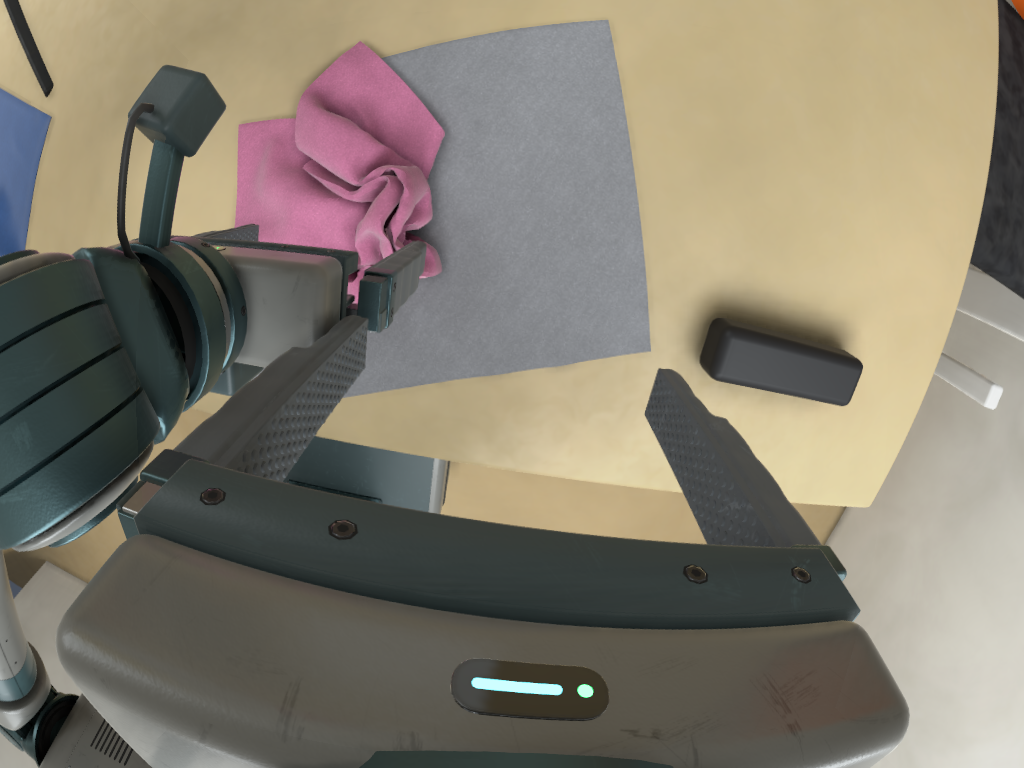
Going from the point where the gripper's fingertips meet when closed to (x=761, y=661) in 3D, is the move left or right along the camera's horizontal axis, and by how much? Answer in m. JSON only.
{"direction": "right", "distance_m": 0.037}

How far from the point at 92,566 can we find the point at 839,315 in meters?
3.137

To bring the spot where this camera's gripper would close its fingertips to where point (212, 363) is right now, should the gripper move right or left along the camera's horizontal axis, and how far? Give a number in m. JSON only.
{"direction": "left", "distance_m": 0.107}

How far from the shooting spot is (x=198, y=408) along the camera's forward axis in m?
0.523

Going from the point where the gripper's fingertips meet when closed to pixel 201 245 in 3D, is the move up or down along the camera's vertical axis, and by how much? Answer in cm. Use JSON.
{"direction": "up", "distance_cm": 4.7}

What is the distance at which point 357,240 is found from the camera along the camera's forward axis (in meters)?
0.394

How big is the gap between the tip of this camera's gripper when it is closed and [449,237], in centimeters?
27.5

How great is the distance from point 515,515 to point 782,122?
4.301 feet

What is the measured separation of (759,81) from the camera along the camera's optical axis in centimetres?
36.7

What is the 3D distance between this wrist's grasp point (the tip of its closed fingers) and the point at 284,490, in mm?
142

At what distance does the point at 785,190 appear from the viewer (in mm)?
412

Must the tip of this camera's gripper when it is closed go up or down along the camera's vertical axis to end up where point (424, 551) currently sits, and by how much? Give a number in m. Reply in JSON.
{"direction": "down", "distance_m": 0.033}

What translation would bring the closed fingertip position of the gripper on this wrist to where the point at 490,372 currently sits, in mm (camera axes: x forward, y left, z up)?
(287, 22, 5)

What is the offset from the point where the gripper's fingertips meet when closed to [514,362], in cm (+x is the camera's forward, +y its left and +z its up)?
(28.4, -0.3, 1.5)

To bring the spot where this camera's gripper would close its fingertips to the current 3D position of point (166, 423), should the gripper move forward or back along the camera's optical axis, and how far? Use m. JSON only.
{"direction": "back", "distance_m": 0.075}

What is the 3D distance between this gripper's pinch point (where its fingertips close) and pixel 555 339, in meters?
0.280

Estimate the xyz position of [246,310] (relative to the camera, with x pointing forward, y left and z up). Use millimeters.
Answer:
(173, 108, 30)

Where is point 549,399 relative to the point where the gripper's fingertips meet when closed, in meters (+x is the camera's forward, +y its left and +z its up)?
(0.302, -0.040, -0.024)

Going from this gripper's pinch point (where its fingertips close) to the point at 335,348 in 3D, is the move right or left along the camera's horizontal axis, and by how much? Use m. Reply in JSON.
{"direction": "left", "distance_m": 0.063}

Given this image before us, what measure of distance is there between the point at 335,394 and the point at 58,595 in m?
3.149
